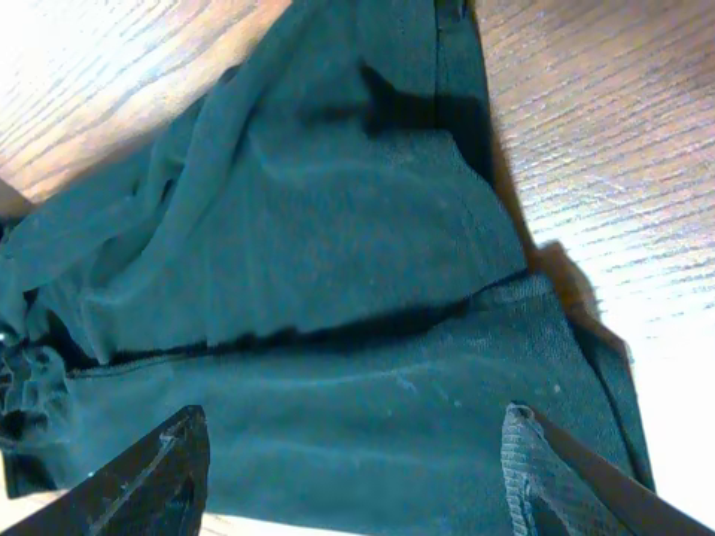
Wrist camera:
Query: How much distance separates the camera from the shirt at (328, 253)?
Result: 22.5 centimetres
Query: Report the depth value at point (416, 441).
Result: 22.3 centimetres
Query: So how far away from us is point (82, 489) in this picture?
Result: 6.3 centimetres
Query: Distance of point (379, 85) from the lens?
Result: 19.8 centimetres
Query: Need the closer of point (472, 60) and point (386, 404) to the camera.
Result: point (472, 60)
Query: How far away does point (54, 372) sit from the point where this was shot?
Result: 39.3 centimetres
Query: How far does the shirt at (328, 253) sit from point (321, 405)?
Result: 7.9 centimetres
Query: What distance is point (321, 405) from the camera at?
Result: 24.4 centimetres
